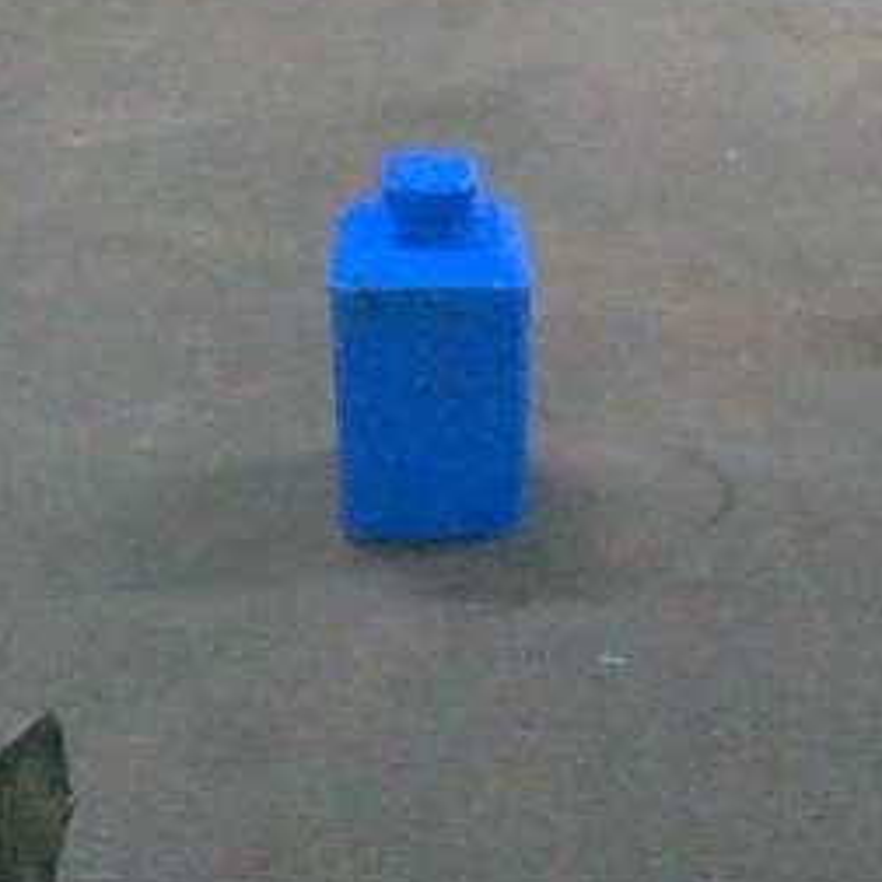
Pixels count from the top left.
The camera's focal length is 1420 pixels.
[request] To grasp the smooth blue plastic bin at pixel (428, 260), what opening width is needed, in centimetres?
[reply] 4.6 cm
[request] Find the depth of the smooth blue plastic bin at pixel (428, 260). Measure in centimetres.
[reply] 32.9 cm
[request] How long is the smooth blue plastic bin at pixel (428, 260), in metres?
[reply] 0.095 m
